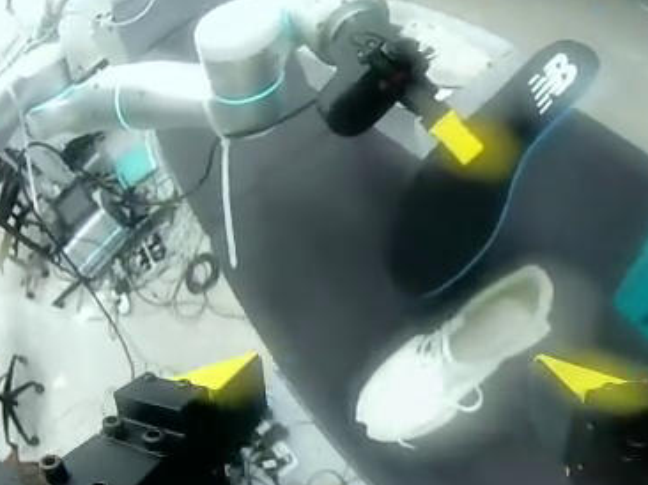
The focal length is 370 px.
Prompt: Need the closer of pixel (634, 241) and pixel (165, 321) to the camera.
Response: Pixel (634, 241).

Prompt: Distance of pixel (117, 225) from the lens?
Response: I'd say 1.80 metres.

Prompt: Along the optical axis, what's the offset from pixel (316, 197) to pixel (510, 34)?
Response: 1.22 metres farther.

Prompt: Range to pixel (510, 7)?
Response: 2.02 metres or so.

